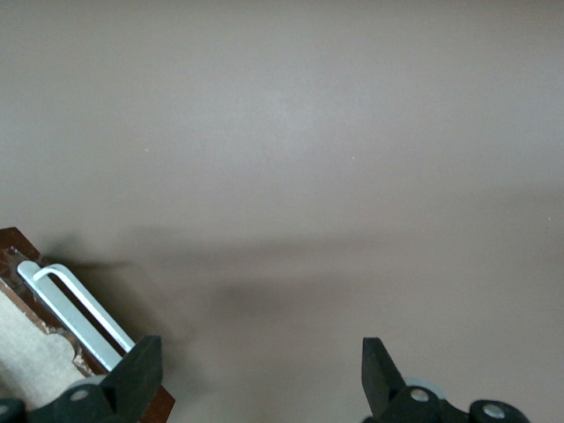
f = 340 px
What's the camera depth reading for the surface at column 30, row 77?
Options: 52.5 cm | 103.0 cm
52.5 cm
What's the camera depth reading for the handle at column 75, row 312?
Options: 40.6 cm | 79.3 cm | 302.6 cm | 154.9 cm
40.6 cm
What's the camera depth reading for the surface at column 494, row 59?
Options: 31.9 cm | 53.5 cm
53.5 cm
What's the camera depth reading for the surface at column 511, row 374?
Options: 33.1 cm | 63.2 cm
63.2 cm
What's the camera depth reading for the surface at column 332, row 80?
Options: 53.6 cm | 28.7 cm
53.6 cm
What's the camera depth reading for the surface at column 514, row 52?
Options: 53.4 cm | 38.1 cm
53.4 cm
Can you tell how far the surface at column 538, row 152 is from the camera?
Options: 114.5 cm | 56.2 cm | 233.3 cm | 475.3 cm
56.2 cm
